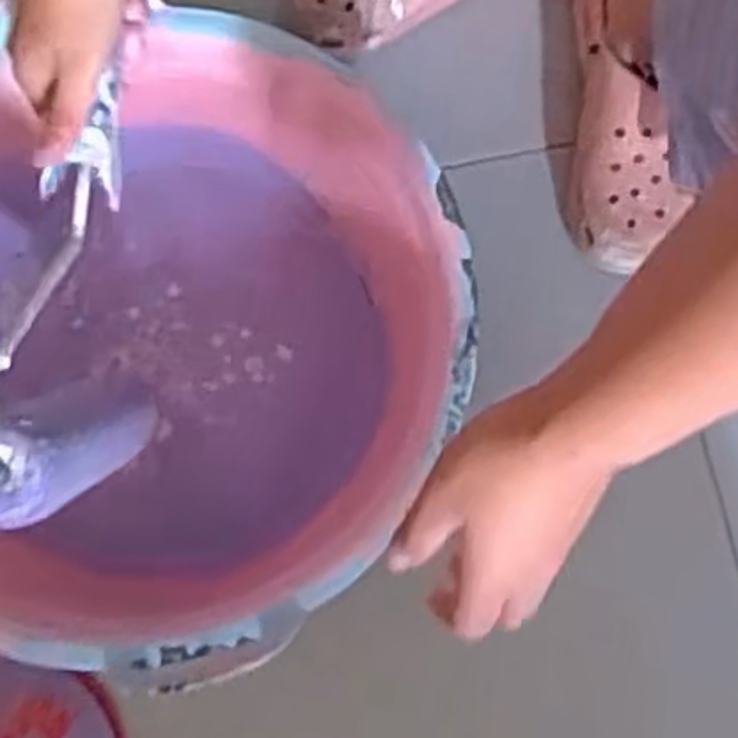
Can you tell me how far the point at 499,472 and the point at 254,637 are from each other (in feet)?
0.85

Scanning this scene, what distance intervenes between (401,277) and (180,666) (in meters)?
0.30

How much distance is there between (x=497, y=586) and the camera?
1.623ft

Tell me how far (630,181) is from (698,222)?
476 mm

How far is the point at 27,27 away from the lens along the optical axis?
0.55 metres

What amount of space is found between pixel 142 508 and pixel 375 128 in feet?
1.59

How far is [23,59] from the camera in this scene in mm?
553

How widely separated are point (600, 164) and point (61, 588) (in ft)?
1.58

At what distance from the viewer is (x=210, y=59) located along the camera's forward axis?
0.73m

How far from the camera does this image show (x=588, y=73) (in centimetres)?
84.9

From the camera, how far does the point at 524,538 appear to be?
18.78 inches

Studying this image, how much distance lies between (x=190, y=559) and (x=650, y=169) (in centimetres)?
54.3

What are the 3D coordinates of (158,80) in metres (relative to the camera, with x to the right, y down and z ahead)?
(-0.147, -0.202, 0.741)

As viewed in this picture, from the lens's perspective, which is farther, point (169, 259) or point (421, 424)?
point (169, 259)

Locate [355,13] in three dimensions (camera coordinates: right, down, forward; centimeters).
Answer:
(-1.0, -27.7, 82.2)

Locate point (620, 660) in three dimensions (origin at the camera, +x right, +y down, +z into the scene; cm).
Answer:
(22.4, 25.6, 101.5)

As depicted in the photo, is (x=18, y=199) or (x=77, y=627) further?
(x=18, y=199)

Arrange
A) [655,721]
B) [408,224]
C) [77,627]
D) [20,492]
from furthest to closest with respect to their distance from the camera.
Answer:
[655,721], [408,224], [77,627], [20,492]

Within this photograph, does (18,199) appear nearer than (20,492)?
No

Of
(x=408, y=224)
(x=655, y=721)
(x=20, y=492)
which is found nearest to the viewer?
(x=20, y=492)

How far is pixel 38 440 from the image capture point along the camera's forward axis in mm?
533

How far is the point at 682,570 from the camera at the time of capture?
101.7cm

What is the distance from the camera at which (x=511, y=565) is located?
487 millimetres
